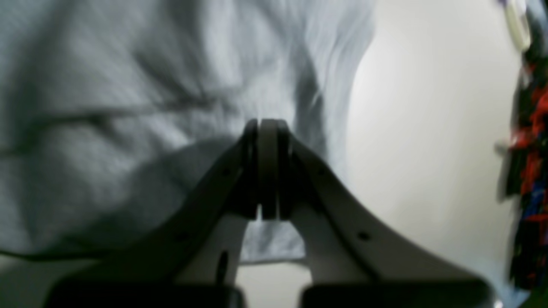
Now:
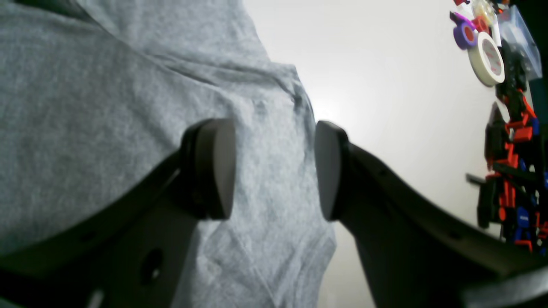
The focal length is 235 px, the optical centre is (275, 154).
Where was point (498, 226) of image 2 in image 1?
[516, 199]
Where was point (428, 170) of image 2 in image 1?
[465, 132]
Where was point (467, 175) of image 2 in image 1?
[495, 145]
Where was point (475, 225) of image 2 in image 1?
[496, 197]
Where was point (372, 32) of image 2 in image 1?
out of view
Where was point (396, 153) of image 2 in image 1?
[438, 106]
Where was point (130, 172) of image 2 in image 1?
[46, 75]
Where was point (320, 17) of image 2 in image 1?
out of view
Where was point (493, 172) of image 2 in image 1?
[520, 140]
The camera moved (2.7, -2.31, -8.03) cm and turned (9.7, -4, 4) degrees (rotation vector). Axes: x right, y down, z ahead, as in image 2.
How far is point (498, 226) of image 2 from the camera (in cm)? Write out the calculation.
Same point in image 1: (516, 199)
Lens distortion: small
Without the rotation = (516, 199) rotated by (-9.7, 4, -4) degrees = (569, 227)
Parallax in x = 569 − 498 = 71 px
Pixels from centre = 569 − 275 = 294 px
Depth = (focal length × move right − pixels from centre × move ahead) / parallax = (235 × 2.7 − 294 × (-8.03)) / 71 = (634.5 − (-2360.82)) / 71 = 2995.32 / 71 = 42.2 cm
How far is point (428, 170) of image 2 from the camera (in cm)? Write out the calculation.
Same point in image 1: (465, 132)
Lens distortion: small
Without the rotation = (465, 132) rotated by (-9.7, 4, -4) degrees = (492, 157)
Parallax in x = 492 − 428 = 64 px
Pixels from centre = 492 − 275 = 217 px
Depth = (focal length × move right − pixels from centre × move ahead) / parallax = (235 × 2.7 − 217 × (-8.03)) / 64 = (634.5 − (-1742.51)) / 64 = 2377.01 / 64 = 37.1 cm
